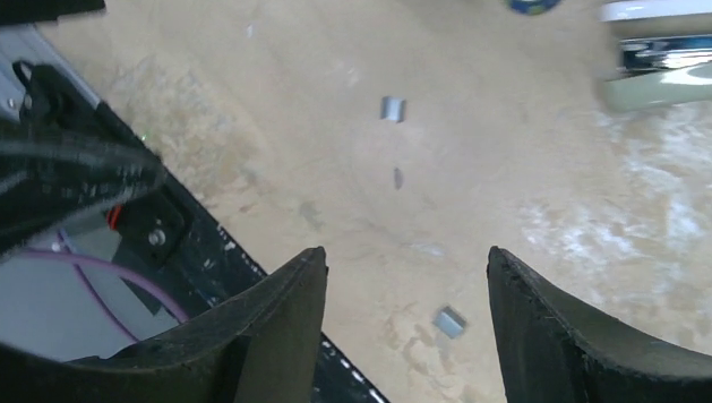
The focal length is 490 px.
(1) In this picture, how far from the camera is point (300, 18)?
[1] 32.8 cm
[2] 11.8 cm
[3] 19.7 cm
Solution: [1] 32.8 cm
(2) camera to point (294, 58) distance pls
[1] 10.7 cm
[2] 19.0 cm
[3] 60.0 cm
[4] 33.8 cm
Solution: [4] 33.8 cm
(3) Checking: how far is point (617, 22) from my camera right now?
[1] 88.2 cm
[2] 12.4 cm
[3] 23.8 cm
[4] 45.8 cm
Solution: [3] 23.8 cm
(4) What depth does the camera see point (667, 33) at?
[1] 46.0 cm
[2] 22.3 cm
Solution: [2] 22.3 cm
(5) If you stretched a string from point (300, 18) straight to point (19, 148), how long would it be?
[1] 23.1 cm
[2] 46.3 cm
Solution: [1] 23.1 cm
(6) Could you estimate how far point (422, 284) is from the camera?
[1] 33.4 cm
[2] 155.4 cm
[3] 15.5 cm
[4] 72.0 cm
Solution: [1] 33.4 cm
